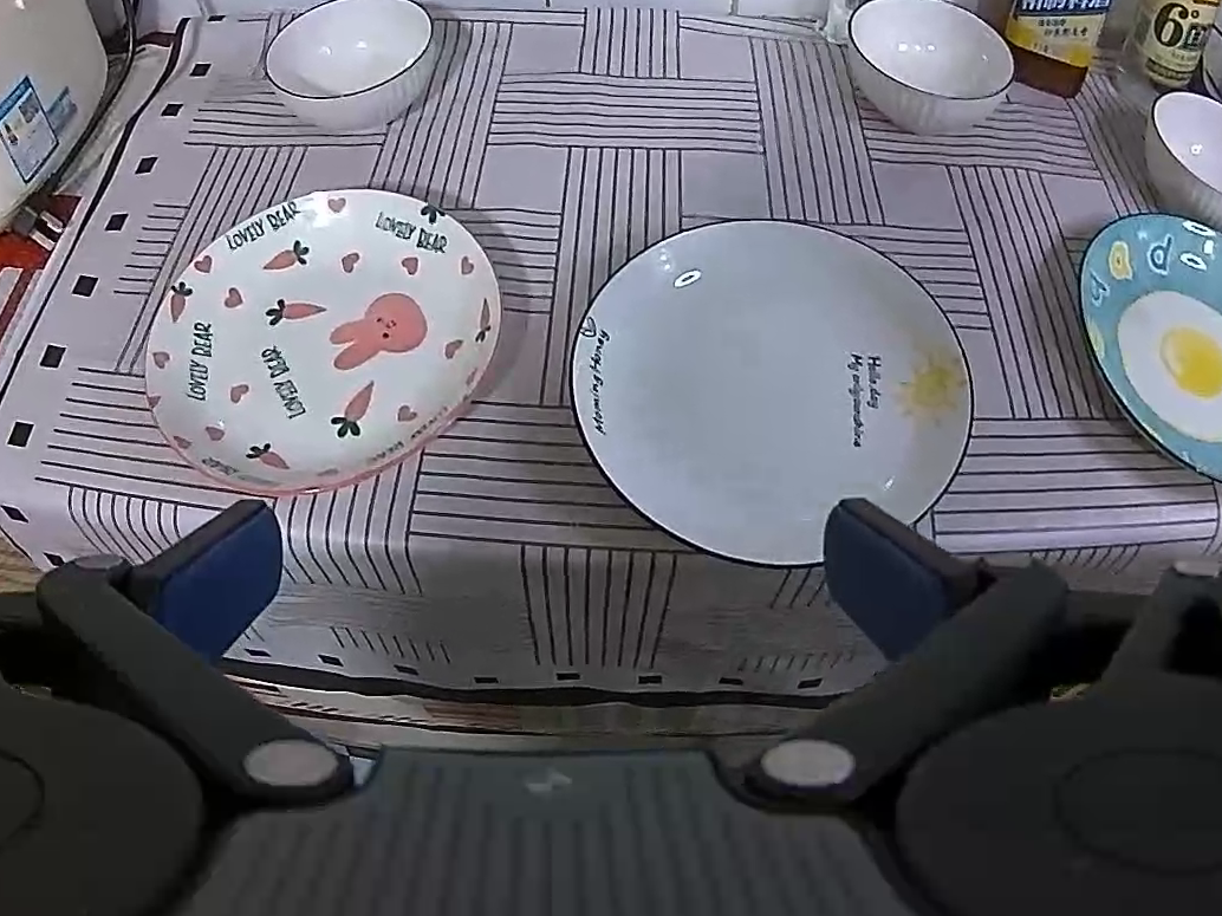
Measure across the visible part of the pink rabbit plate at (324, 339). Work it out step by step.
True size ≈ 19.9 cm
Edges: (149, 409), (494, 271)
Size in pixels = sqrt((494 - 149)^2 + (409 - 271)^2) = 372 px
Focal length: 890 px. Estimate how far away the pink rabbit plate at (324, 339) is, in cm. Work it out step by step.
Depth = focal length * true size / size in pixels = 890 * 19.9 / 372 = 47.6 cm
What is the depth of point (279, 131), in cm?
60.4
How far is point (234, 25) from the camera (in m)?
0.69
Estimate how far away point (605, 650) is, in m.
0.49
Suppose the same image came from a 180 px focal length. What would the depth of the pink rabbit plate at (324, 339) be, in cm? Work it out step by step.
Depth = focal length * true size / size in pixels = 180 * 19.9 / 372 = 9.6 cm
